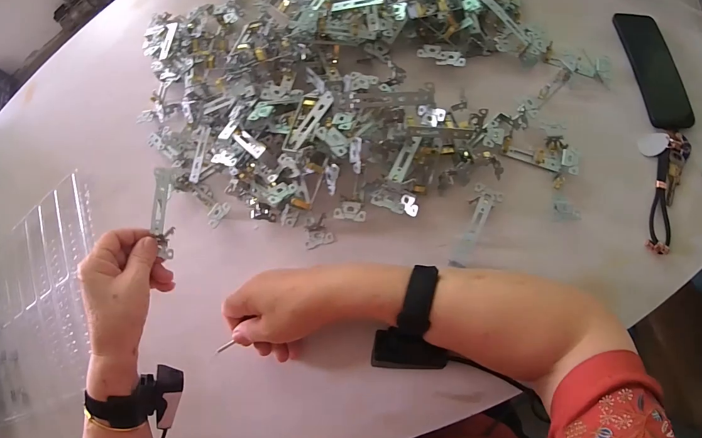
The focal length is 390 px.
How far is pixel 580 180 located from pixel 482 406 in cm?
24.7

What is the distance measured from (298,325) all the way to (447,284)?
13.0cm

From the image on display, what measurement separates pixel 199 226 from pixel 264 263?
0.102m

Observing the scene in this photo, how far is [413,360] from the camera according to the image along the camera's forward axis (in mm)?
338

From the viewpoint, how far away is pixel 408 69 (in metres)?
0.426

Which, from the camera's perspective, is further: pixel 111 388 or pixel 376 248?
pixel 376 248

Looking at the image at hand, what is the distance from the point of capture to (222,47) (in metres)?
0.464

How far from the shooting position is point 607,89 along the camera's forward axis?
0.375 m

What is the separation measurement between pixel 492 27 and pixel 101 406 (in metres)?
0.597

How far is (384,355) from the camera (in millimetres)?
341

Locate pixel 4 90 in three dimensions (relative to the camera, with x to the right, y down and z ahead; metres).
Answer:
(-2.624, -0.988, 1.963)

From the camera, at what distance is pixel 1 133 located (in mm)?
629

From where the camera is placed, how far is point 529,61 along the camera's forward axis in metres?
0.401

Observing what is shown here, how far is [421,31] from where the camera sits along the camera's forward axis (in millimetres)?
421

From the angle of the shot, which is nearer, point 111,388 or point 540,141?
point 111,388

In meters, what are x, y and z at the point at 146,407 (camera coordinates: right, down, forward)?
(-0.197, 0.195, 0.317)

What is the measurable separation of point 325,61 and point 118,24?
50.9cm

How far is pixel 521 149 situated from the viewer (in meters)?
0.385

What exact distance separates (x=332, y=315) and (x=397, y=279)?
6.2cm

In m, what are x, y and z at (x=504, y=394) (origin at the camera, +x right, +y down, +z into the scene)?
(0.163, 0.178, 0.346)
